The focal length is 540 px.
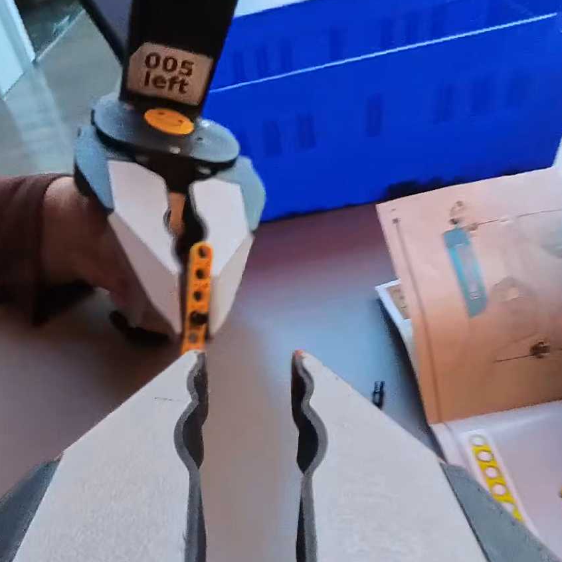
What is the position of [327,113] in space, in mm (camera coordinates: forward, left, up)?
(396, -29, 104)

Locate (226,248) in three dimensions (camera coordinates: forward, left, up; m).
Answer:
(0.234, 0.023, 0.011)

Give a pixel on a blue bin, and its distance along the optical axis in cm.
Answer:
(394,81), 38.7 cm

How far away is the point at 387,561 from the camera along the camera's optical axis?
2.75 inches

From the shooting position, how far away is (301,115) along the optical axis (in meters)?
0.40

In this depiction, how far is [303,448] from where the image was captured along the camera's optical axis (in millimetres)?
110

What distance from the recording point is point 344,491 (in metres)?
0.08

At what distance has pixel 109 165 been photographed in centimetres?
25.7

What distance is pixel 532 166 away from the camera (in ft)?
1.43

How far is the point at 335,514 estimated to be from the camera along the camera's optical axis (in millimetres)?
79

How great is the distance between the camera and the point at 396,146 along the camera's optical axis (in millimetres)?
415
